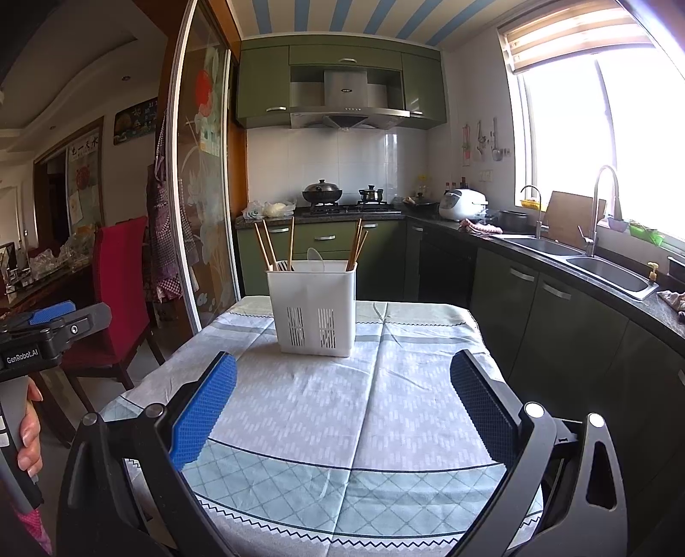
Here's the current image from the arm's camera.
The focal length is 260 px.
The camera sees the point at (129, 206) at a depth of 6.6 ft.
The distance between the lens and the point at (416, 485) is 0.7 ft.
The point at (248, 219) appears at a camera distance of 6.4 ft.
The 3D distance between the point at (485, 368) and the point at (416, 485) comes to 0.8 ft.
From the lens, the point at (485, 368) is about 1.2 ft away.
From the viewpoint of this photo, the point at (535, 209) is 4.0 ft away.
